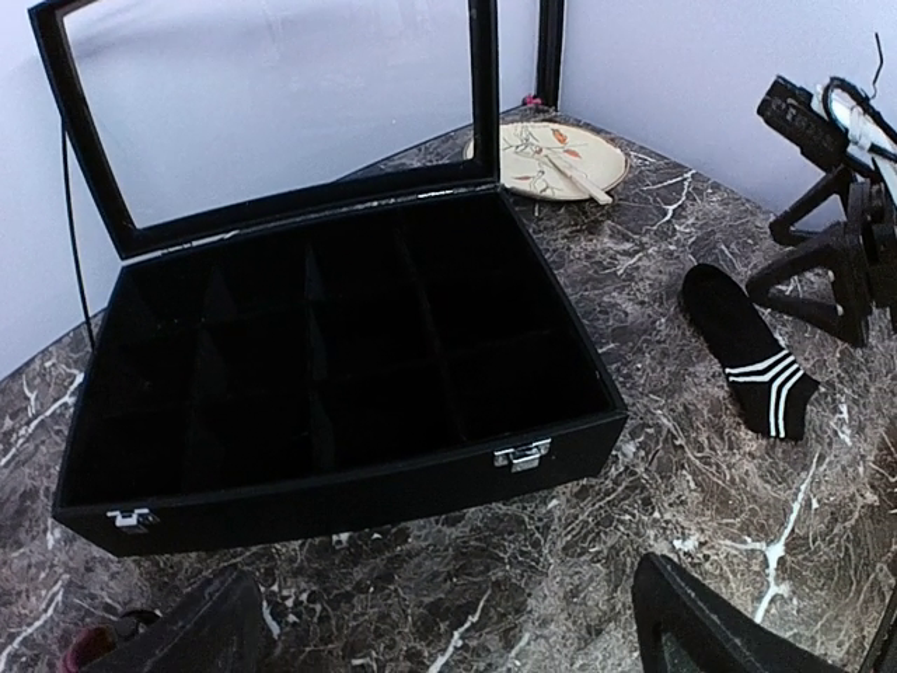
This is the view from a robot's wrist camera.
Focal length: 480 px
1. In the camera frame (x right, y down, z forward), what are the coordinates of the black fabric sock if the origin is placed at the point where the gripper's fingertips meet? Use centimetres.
(27.6, -1.2, 24.2)
